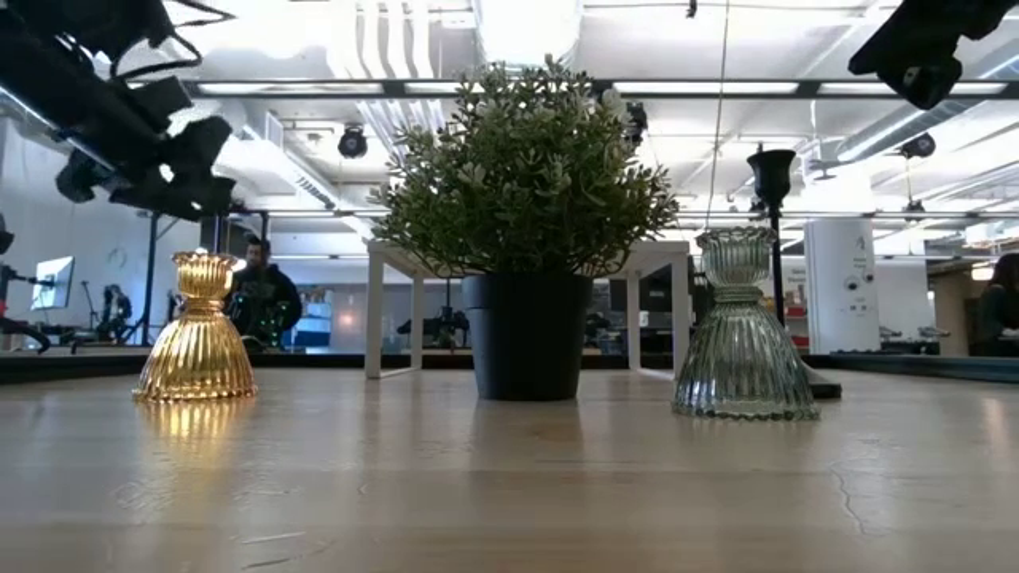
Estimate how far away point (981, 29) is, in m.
0.41
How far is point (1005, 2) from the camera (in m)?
0.39
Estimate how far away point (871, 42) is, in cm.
40.8
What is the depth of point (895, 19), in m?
0.40
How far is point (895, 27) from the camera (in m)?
0.40
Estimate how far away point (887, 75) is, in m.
0.49
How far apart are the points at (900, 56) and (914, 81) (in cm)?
9.1
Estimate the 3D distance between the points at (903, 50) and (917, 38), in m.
0.01
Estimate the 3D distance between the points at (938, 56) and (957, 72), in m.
0.05
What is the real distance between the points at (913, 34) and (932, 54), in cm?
3.3
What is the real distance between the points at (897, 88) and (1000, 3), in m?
0.10
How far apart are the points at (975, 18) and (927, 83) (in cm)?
7.2
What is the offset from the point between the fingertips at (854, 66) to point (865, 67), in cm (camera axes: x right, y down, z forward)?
0.7, 0.2, -0.2
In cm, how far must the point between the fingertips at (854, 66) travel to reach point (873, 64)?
1.3
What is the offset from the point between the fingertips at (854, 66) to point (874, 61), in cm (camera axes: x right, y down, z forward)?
1.0, 0.0, -0.9
